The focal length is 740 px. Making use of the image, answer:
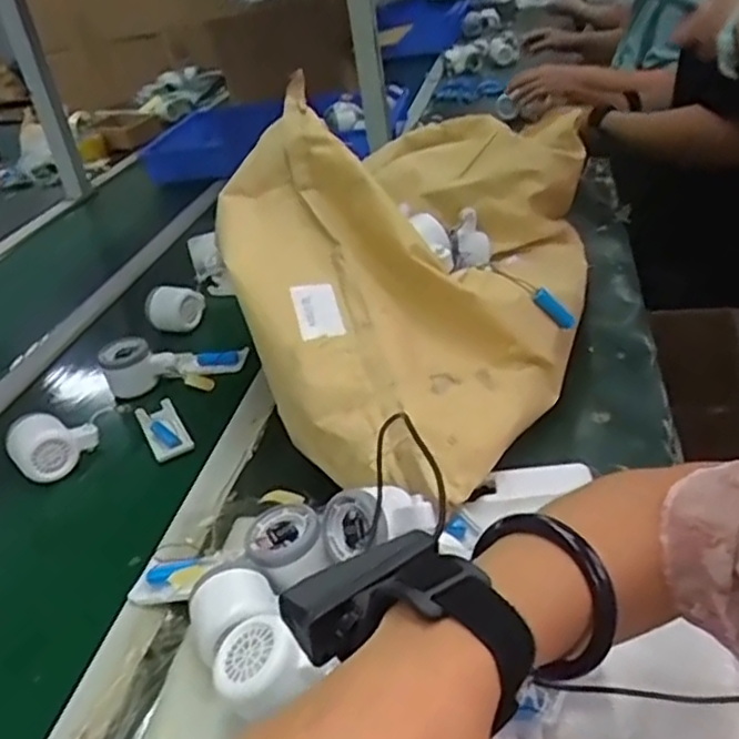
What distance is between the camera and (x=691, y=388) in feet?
3.951

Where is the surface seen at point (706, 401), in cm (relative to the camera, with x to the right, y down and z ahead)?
(55.0, 5.2, 121.4)

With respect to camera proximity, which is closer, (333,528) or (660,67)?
(333,528)

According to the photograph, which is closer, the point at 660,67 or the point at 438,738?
the point at 438,738

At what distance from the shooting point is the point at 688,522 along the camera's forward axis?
0.332 meters

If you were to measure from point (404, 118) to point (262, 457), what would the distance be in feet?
3.789

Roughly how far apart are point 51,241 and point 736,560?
1605 millimetres

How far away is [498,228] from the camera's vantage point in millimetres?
931

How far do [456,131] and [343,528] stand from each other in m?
0.631

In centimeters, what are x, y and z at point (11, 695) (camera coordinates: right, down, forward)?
(-34.7, 31.6, 71.9)

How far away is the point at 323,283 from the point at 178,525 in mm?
254

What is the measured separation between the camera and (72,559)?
0.754 meters

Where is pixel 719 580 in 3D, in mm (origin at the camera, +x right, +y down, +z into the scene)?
(153, 93, 325)

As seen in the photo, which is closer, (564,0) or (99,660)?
(99,660)

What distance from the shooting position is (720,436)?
49.26 inches

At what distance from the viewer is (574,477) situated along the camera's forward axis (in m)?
0.646

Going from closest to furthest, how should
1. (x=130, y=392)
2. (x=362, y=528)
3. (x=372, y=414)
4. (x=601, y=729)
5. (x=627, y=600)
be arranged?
(x=627, y=600)
(x=601, y=729)
(x=362, y=528)
(x=372, y=414)
(x=130, y=392)

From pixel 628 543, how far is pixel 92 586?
1.927 feet

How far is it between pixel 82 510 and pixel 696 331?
0.900 meters

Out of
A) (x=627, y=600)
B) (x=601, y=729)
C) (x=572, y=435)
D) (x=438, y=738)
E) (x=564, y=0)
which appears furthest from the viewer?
(x=564, y=0)

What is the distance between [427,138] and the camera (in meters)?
1.023

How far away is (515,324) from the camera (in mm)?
696

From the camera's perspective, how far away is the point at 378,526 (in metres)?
0.531
